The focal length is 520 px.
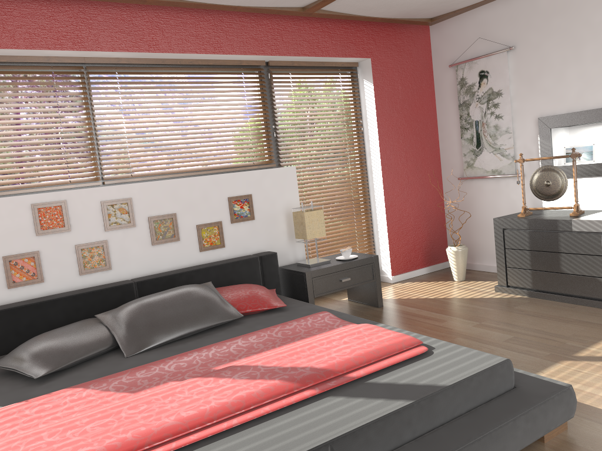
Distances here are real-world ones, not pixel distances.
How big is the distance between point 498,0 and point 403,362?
143 inches

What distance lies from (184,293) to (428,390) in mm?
1623

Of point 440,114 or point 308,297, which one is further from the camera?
point 440,114

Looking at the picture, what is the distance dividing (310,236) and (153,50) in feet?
5.76

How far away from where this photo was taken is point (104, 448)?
1.65m

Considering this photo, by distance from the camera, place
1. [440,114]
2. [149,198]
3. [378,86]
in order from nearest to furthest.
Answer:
[149,198], [378,86], [440,114]

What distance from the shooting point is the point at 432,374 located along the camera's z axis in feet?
6.72

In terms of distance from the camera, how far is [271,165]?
441cm

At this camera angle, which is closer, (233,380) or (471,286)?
(233,380)

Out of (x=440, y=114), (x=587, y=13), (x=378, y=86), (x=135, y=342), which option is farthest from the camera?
(x=440, y=114)

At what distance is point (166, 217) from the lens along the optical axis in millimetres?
3661

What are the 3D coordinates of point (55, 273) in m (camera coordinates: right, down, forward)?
(-1.55, 0.31, 3.30)

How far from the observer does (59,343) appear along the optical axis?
2638 millimetres

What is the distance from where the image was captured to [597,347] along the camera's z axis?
9.50 feet

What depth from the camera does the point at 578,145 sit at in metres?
4.22

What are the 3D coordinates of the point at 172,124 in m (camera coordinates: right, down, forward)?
(-0.98, -0.77, 3.97)

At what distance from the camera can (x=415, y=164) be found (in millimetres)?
5095

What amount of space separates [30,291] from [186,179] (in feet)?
4.07

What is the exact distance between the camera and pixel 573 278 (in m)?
3.70

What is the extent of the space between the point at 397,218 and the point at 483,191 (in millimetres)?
836

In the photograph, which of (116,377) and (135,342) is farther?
(135,342)

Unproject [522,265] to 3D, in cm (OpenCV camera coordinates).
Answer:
(171, 31, 404)

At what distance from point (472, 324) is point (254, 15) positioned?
9.33 ft
